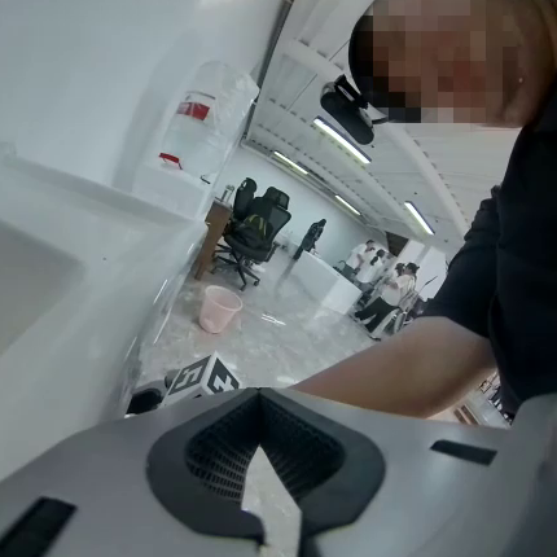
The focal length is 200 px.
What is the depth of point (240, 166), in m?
5.14
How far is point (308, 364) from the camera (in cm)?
168.0
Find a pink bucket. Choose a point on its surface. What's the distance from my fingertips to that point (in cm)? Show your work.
Where the fingertips would meet: pixel (270, 386), depth ~ 11.0 cm
Pink bucket: pixel (219, 307), depth ~ 121.2 cm
Forward = object depth - fingertip depth = 121.2 - 11.0 = 110.2 cm
Right of the fingertips ~ -24.1 cm
Down from the fingertips ~ 1.7 cm
Total distance = sqrt(forward**2 + right**2 + down**2) = sqrt(110.2**2 + (-24.1)**2 + 1.7**2) = 112.8 cm
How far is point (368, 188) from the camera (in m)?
4.46
